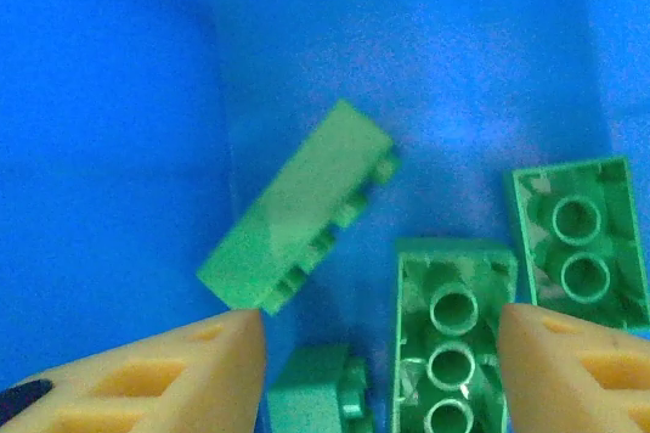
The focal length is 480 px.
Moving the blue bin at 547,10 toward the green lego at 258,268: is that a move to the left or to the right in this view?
Left.
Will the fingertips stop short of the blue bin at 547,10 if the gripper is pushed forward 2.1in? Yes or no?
Yes.
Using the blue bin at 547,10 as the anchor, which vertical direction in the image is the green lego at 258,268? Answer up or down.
Down.
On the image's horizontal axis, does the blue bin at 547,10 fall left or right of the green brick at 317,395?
Right.
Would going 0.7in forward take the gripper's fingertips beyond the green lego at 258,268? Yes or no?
No.
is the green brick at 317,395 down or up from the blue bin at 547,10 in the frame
Down.
